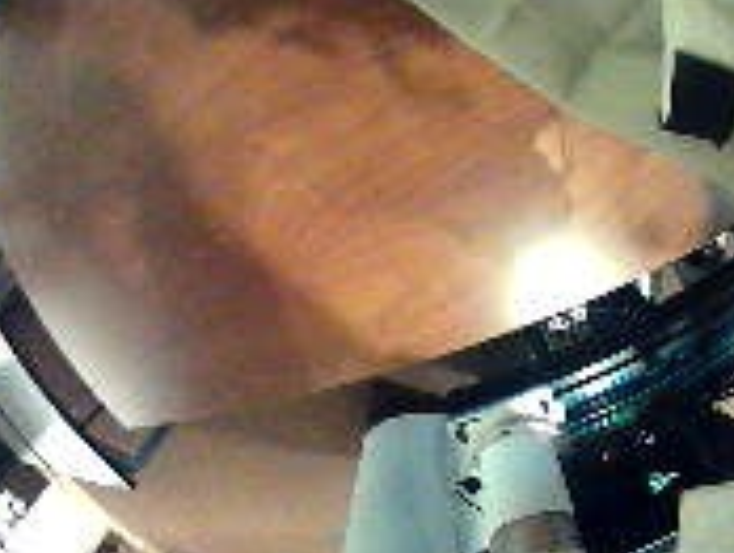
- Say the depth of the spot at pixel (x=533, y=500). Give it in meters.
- I'd estimate 0.247 meters.
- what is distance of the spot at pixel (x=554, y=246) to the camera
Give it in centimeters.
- Roughly 20.7 centimeters.
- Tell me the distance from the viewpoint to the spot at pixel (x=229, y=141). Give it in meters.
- About 0.204 meters.
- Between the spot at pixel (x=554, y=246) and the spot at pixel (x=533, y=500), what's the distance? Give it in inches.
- roughly 9.7 inches
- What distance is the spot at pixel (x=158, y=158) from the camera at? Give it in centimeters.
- The camera is 21.4 centimeters from the spot at pixel (x=158, y=158).
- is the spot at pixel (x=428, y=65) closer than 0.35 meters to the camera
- yes
